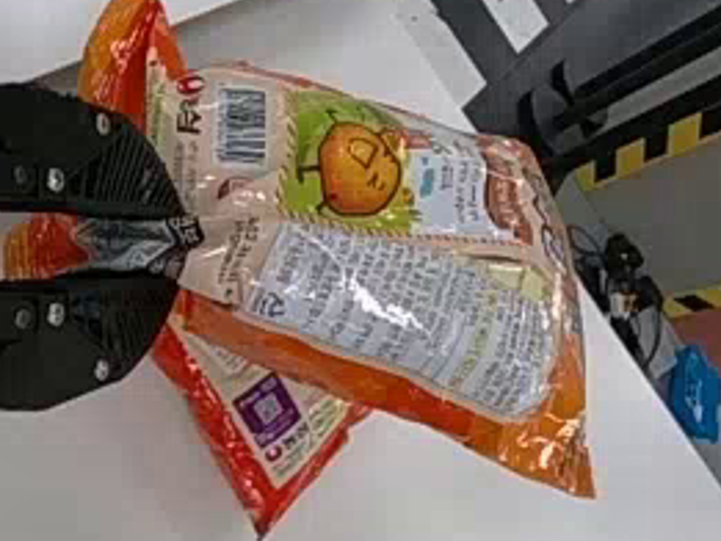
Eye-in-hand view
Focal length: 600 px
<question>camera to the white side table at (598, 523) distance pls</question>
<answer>The white side table at (598, 523) sits about 50.9 centimetres away.</answer>
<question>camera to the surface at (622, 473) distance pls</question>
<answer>The surface at (622, 473) sits about 55.1 centimetres away.</answer>
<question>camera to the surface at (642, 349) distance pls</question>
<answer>The surface at (642, 349) sits about 206.2 centimetres away.</answer>
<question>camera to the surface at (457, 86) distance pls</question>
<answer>The surface at (457, 86) sits about 188.6 centimetres away.</answer>
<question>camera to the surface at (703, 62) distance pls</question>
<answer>The surface at (703, 62) sits about 233.0 centimetres away.</answer>
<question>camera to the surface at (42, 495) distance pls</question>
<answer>The surface at (42, 495) sits about 29.1 centimetres away.</answer>
